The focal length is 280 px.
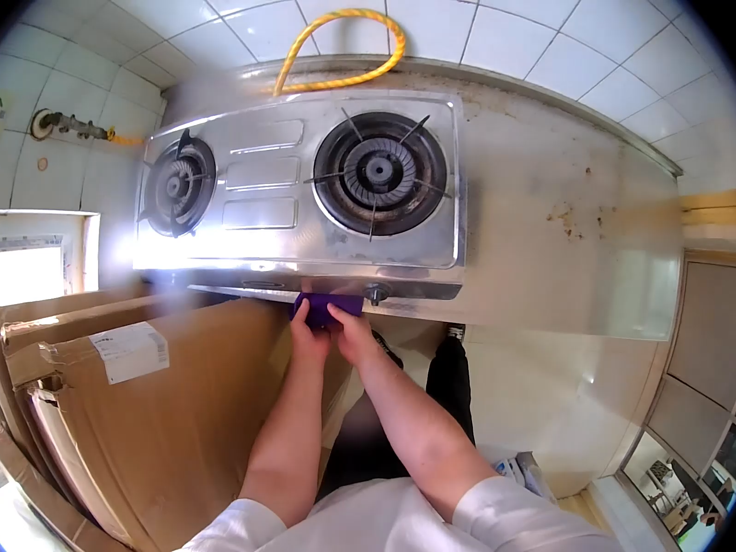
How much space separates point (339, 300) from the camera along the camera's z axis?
0.55m

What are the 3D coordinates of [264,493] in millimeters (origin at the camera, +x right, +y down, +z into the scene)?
(-121, 259, 247)

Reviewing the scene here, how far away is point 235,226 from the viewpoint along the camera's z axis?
478 millimetres

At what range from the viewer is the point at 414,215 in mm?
445

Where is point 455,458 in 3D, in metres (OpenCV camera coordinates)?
(0.113, 0.225, 0.288)

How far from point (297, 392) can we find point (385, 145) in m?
0.43

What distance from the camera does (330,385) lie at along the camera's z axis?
113.4cm

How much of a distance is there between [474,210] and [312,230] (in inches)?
19.18

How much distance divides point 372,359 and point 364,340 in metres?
0.04

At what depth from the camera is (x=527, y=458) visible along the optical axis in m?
1.40

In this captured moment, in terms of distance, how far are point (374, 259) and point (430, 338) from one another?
3.058ft

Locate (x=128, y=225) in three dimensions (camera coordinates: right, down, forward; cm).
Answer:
(-57.9, -13.4, 50.0)

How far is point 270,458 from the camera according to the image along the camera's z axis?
0.30m

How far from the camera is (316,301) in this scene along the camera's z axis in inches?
21.75

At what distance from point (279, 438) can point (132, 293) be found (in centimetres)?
52.8

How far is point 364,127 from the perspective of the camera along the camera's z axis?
441mm

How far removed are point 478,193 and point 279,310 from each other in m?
0.59

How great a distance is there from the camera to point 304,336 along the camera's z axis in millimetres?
509
